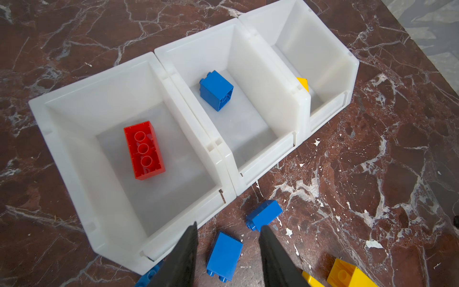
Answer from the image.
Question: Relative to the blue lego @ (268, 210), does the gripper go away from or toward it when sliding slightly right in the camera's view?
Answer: toward

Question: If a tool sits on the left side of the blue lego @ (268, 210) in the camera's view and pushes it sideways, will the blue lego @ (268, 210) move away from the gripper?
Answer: yes

